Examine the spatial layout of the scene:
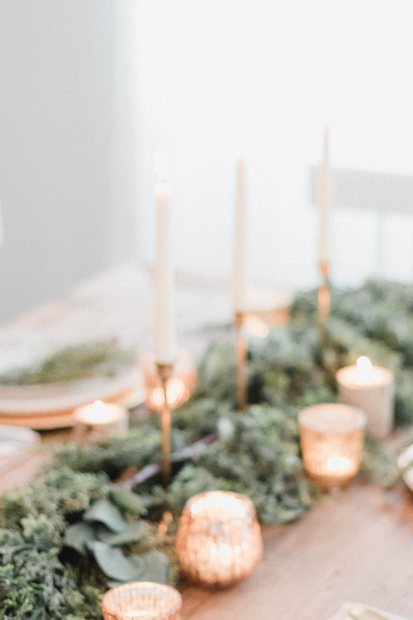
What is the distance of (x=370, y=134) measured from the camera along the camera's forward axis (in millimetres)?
3199

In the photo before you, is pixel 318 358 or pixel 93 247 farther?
pixel 93 247

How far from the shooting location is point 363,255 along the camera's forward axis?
3.30 meters

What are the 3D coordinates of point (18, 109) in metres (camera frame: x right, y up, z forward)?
(-0.54, 0.57, 3.40)

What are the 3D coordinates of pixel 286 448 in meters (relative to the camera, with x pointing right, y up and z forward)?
(0.10, -0.17, 1.40)

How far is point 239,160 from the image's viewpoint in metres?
1.47

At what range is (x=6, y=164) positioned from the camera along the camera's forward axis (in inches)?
134

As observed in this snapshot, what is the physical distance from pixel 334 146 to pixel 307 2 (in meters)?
0.40

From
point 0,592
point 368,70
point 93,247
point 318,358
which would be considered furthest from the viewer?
point 93,247

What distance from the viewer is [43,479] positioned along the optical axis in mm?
1312

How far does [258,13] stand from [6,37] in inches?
27.9

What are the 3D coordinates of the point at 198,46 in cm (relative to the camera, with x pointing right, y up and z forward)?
(-2, 76, 340)

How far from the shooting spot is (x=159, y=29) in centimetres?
345

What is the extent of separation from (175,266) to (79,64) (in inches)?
36.5

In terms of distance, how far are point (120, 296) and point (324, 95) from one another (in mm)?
1398

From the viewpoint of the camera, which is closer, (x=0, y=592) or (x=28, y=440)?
(x=0, y=592)

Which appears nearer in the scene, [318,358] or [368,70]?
[318,358]

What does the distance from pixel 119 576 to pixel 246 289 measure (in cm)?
64

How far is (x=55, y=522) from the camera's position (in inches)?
44.7

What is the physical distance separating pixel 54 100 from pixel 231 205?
23.8 inches

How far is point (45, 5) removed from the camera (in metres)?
3.39

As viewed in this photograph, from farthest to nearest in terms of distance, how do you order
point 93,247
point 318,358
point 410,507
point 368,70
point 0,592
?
1. point 93,247
2. point 368,70
3. point 318,358
4. point 410,507
5. point 0,592

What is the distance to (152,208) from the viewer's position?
358 centimetres
